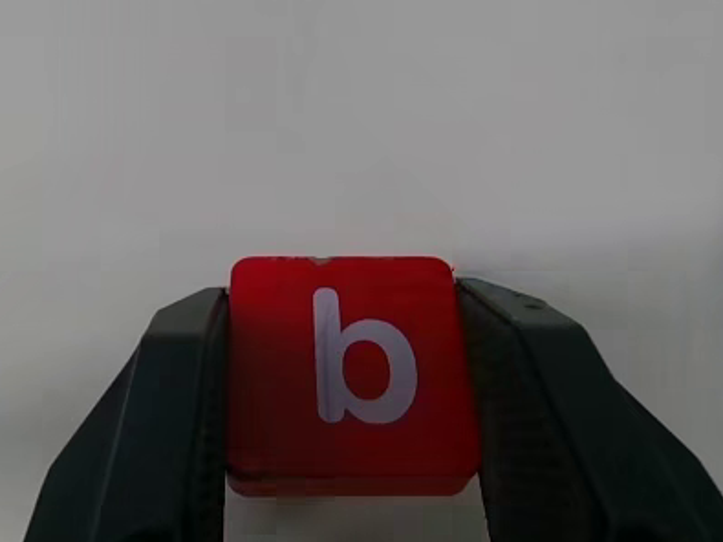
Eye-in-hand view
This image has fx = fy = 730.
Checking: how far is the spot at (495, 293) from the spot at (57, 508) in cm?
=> about 5.8 cm
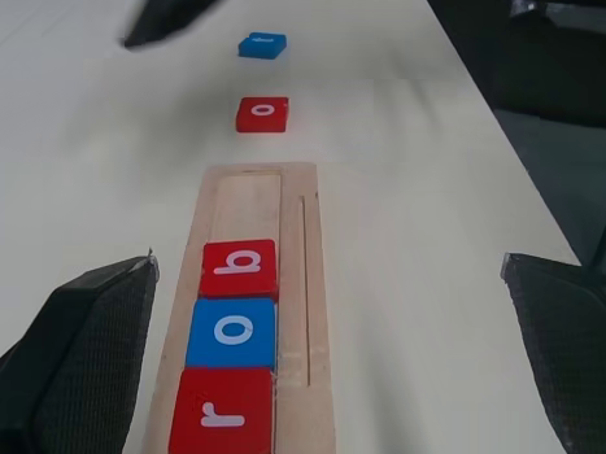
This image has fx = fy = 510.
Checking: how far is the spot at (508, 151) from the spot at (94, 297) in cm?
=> about 26.7 cm
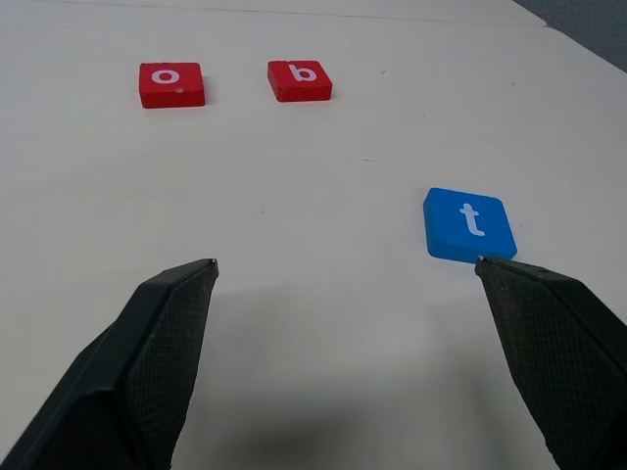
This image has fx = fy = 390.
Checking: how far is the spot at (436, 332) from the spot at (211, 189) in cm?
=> about 9.8 cm
